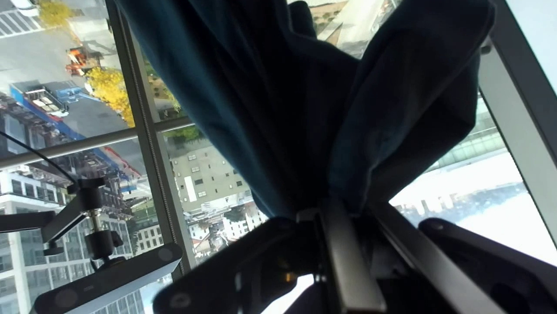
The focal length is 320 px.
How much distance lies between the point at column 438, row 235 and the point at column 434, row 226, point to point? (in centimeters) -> 0.5 cm or so.
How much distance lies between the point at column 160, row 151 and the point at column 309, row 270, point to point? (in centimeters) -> 103.9 cm or so.
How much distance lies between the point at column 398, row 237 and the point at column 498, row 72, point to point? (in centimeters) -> 173.5 cm or so.
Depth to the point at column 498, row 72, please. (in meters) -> Close to 1.480 m.
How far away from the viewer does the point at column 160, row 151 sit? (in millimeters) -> About 1074 mm from the camera.
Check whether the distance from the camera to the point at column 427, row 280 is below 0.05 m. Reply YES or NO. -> NO
